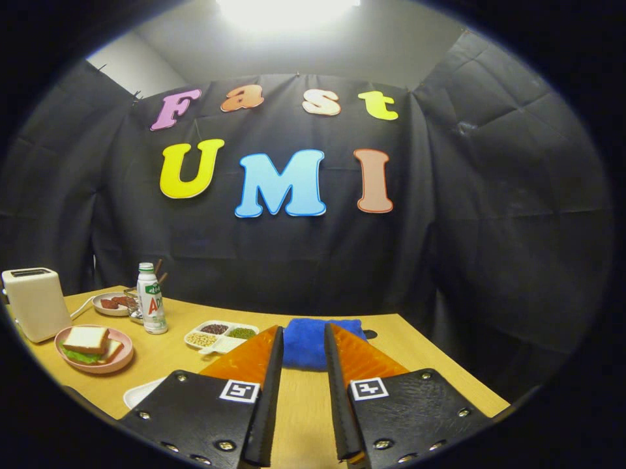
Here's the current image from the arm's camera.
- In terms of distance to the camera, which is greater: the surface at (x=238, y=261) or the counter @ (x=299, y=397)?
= surface at (x=238, y=261)
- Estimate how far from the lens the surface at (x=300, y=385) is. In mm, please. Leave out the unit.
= 261
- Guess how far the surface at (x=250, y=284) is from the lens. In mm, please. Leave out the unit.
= 769
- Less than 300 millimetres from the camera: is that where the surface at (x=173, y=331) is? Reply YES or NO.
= NO
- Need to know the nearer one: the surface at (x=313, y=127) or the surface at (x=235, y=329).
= surface at (x=235, y=329)
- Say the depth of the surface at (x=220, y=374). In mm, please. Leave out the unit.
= 69
